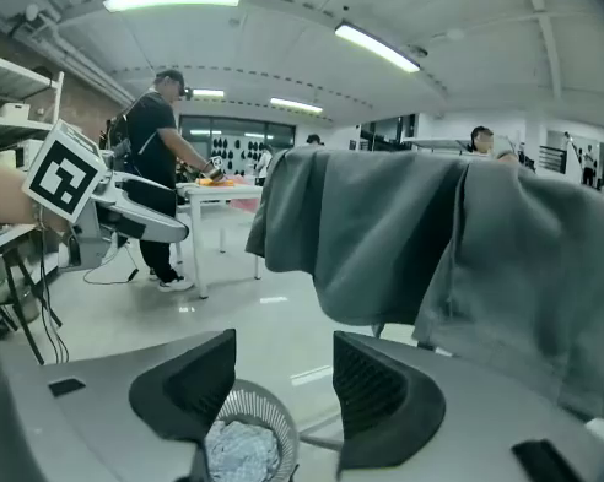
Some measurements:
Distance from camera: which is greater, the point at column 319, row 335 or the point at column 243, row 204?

the point at column 243, row 204

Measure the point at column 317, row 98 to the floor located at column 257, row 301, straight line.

455 cm

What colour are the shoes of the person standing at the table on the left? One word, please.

White

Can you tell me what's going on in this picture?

In a brightly lit workroom, a gripper's open jaws are above a basket holding fabric, next to a large draped cloth, while a person in dark clothes works at a white table on the left.

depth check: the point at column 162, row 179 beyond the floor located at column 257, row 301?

no

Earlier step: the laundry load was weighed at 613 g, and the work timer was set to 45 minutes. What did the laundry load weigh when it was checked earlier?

613 g

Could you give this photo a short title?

Gripper beside a draped cloth

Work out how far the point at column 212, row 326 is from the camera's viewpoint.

99 cm

